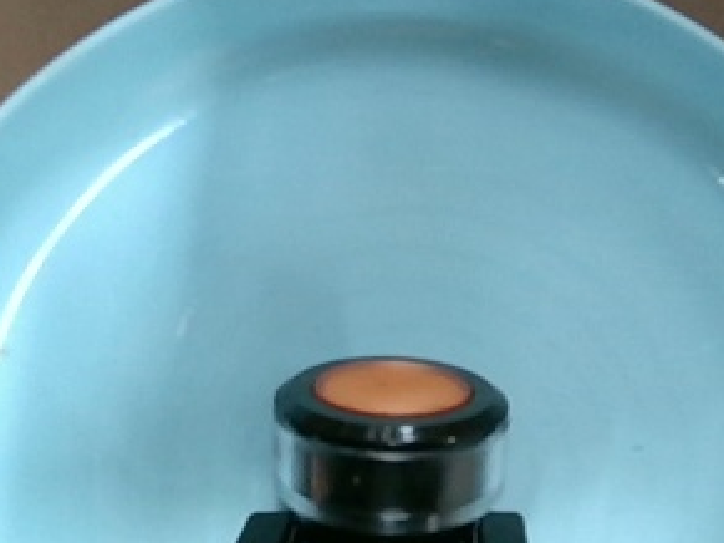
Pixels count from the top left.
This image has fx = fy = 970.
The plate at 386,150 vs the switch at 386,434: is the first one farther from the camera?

yes

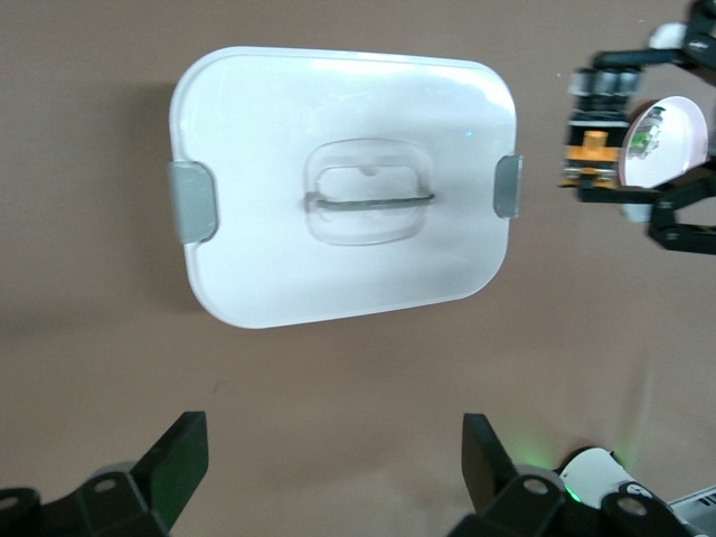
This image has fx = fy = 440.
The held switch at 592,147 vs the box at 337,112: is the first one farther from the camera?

no

